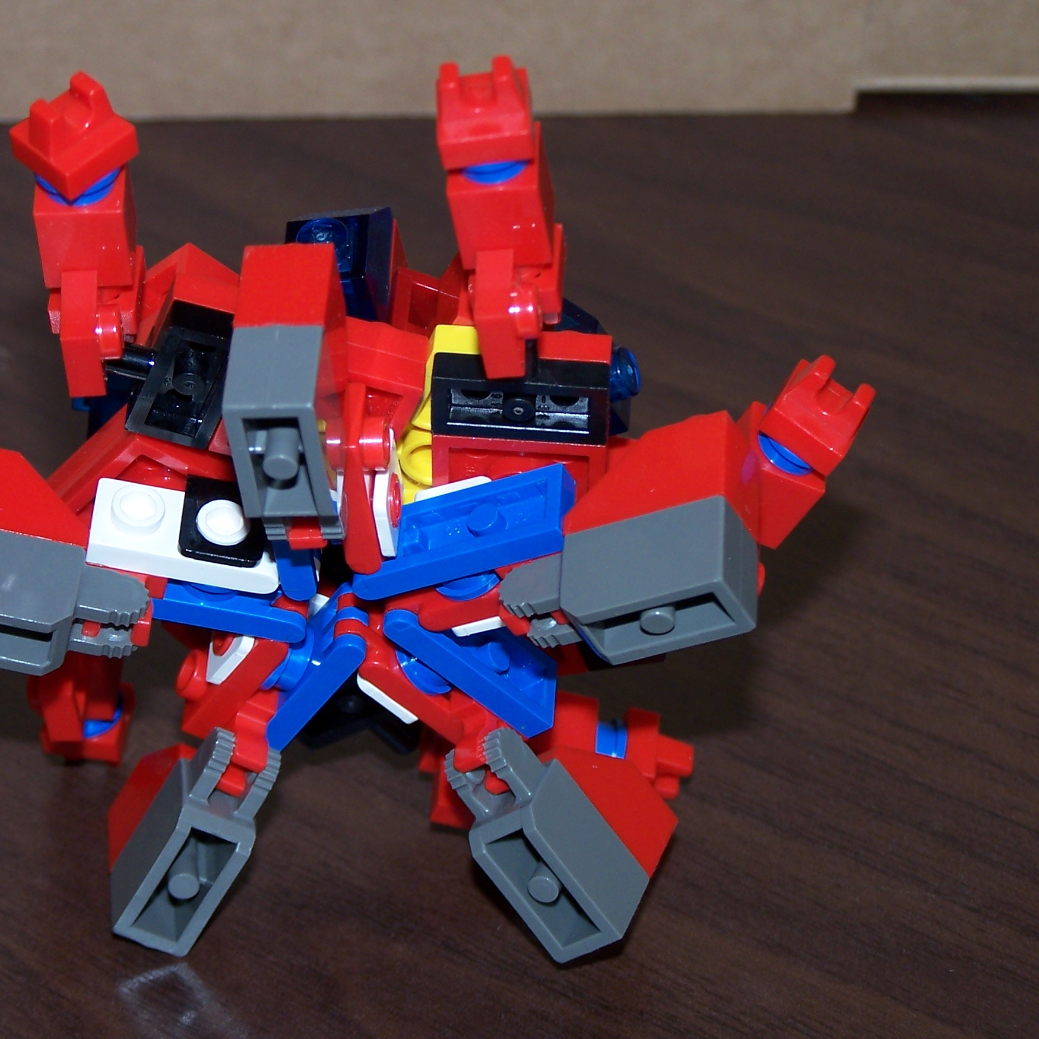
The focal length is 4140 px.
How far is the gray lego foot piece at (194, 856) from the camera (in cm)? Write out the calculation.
Edge pixels: (268, 750), (147, 947)
Real size ≈ 2.3 cm
Size in the image = √((268 - 147)² + (947 - 750)²) = 231 px
Distance from the camera = focal length × real size / size in the image = 4140 × 2.3 / 231 = 41.2 cm
